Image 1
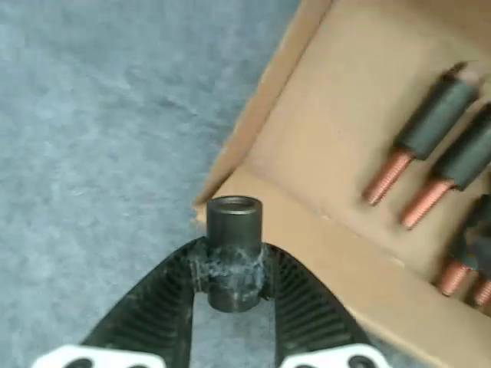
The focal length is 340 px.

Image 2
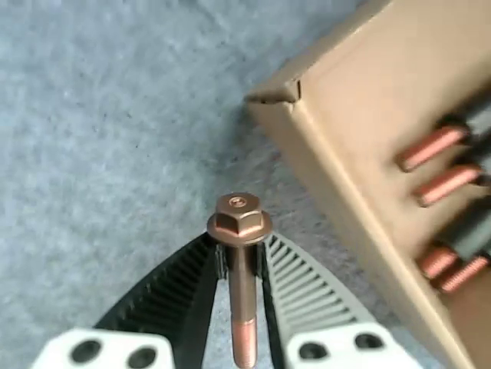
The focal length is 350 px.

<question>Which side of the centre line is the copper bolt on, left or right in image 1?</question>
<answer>Right.</answer>
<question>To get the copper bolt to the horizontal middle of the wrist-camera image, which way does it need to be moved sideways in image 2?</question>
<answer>Left.</answer>
